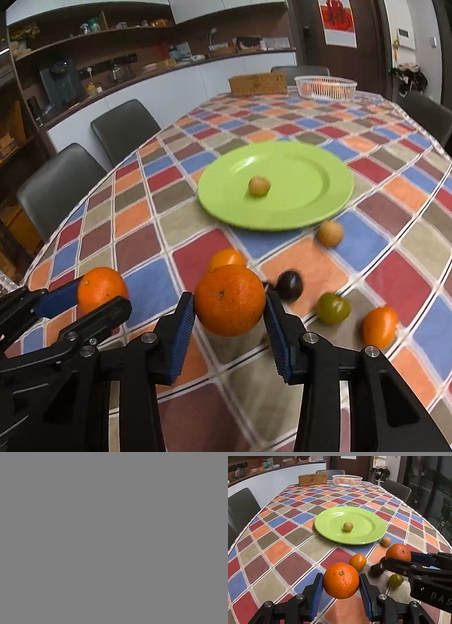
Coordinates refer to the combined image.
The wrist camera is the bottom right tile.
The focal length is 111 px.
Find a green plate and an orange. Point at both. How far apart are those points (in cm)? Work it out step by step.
Green plate: pixel (364, 526), depth ~ 32.9 cm
Orange: pixel (341, 581), depth ~ 9.6 cm
Gap across the image ~ 12.0 cm
Depth gap = 32.9 - 9.6 = 23.3 cm
Total distance = sqrt(gap across the image**2 + depth gap**2) = sqrt(12.0**2 + 23.3**2) = 26.2 cm
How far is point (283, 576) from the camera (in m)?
0.196
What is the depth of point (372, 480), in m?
1.914
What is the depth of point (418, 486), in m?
1.197
